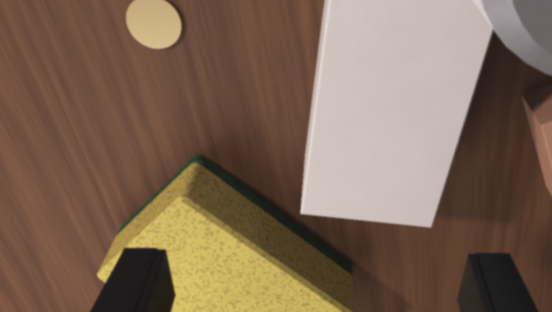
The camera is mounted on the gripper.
Q: Give an estimate of the distance between the sponge seen at x=238, y=267 and point x=517, y=199. Answer in metres. Tell me briefly.
A: Measured in 3D, the distance from the sponge seen at x=238, y=267 to point x=517, y=199 is 0.147 meters.
Q: Find the depth of the coin seen at x=154, y=21. Answer in metres. Tell me briefly.
A: The distance between the lens and the coin seen at x=154, y=21 is 0.233 meters.
Q: the depth at the sponge seen at x=238, y=267? Answer in metres. Tell me briefly.
A: The sponge seen at x=238, y=267 lies at roughly 0.262 meters from the camera.
Q: Distance of point x=148, y=243 from the lens? Answer in metres. Tell me briefly.
A: Point x=148, y=243 appears at a camera distance of 0.258 meters.
Q: Camera-to-point x=23, y=256 range? Answer in metres. Tell me briefly.
A: From where the picture was taken, point x=23, y=256 is about 0.322 meters away.
